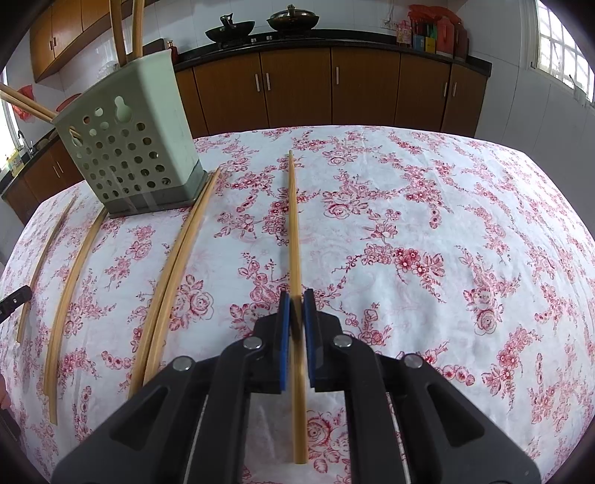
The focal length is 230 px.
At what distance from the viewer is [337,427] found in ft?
0.27

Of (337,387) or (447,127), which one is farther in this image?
(447,127)

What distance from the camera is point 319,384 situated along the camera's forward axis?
6.5 cm

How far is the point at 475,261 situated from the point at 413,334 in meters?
0.08

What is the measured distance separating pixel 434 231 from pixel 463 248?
28 millimetres

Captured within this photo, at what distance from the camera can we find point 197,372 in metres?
0.06

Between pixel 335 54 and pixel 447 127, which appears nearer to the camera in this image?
pixel 335 54

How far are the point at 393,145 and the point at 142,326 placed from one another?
31.6cm

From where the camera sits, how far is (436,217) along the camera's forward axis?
16.7 cm

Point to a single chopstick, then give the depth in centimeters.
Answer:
(293, 223), 16.6 centimeters

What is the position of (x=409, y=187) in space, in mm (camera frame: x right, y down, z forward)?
(107, -52, 193)

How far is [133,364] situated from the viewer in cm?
10.2

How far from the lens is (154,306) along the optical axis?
0.13 m

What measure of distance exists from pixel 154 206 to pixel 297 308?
17.3 cm

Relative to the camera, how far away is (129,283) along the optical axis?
0.14 metres

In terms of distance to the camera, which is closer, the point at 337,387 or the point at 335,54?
the point at 337,387

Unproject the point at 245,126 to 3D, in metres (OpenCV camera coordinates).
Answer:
(-0.298, -0.688, 1.201)

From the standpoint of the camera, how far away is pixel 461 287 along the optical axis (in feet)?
0.40
